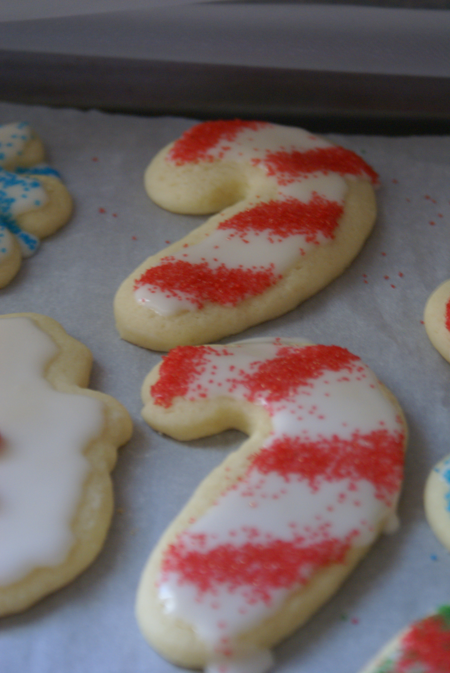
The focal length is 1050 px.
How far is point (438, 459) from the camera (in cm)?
22.3
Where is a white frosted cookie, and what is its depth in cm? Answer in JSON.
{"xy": [251, 233], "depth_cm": 25.8}
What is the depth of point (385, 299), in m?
0.256
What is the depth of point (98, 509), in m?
0.212
